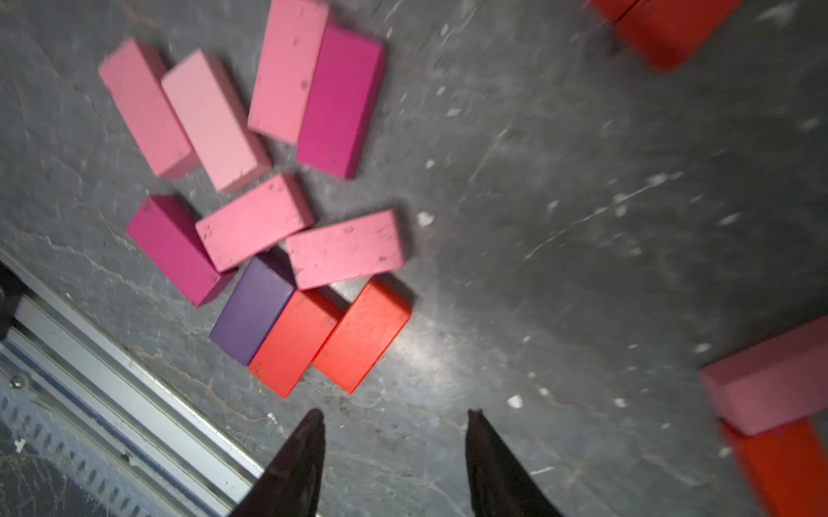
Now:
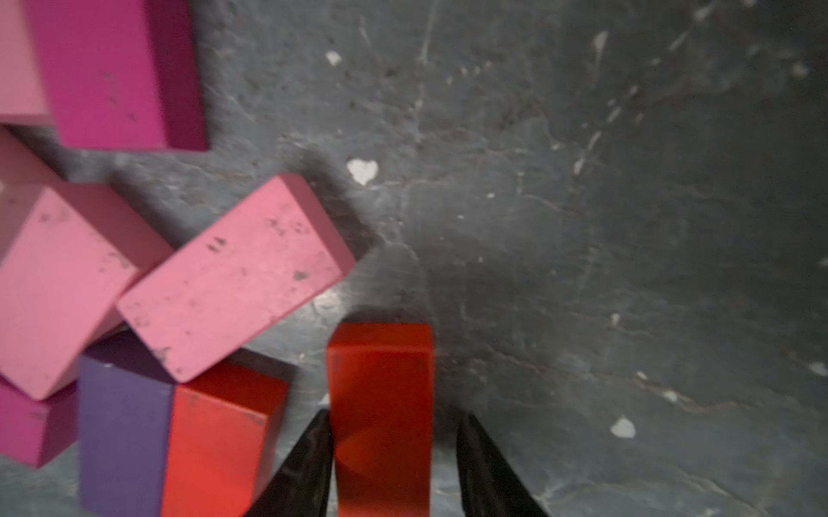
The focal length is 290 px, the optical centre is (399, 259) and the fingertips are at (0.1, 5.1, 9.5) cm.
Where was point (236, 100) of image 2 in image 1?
[376, 163]
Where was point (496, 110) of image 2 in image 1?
[498, 216]
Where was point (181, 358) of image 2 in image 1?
[306, 276]
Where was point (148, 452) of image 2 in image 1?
[265, 319]
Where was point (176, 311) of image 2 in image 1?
[314, 253]
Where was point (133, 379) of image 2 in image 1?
[275, 278]
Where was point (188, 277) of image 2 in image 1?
[328, 239]
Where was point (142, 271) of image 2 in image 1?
[304, 227]
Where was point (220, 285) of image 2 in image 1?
[342, 249]
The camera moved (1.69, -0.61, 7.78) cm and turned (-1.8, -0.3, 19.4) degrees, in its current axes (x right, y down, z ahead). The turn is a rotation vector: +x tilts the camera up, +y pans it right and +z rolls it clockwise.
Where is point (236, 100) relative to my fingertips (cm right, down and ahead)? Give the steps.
Match in image 1: (376, 163)
Lens distortion: small
With the camera's turn undone = (376, 163) rotated by (1.8, 0.3, -19.4) degrees = (345, 166)
Shift in x = 345 − 236 = 109 px
Pixels from centre = 345 − 399 = -54 px
Depth = (focal length × move right − pixels from centre × move ahead) / shift = (290 × 1.69 − (-54) × 7.78) / 109 = (490.1 − (-420.12)) / 109 = 910.22 / 109 = 8.4 cm
Right of the camera ≈ -4.7 cm
Down from the camera ≈ -4.3 cm
Offset = (right, down, depth) − fingertips = (-4.7, -4.3, 8.4) − (0.1, 5.1, 9.5) = (-4.8, -9.4, -1.1) cm
Would closing now pinch that exact spot? no
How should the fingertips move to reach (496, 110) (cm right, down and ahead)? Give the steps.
Match in image 1: (498, 216)
Lens distortion: small, but non-square pixels can throw off triangulation
Estimated depth ≈ 7.7 cm
Right of the camera ≈ 2.6 cm
Down from the camera ≈ -3.7 cm
Offset = (right, down, depth) − fingertips = (2.6, -3.7, 7.7) − (0.1, 5.1, 9.5) = (2.5, -8.8, -1.8) cm
Would closing now pinch that exact spot? no
